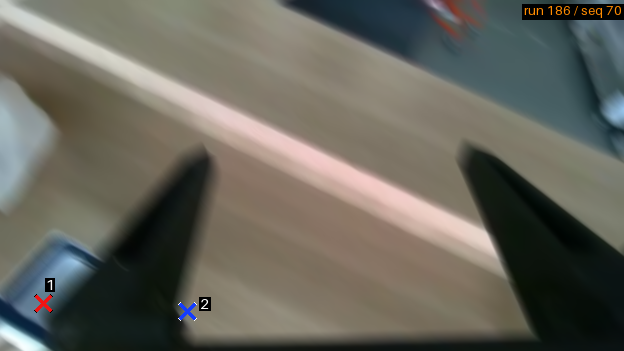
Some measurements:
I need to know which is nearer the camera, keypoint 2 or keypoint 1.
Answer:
keypoint 1
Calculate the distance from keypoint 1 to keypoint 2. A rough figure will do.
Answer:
154 mm
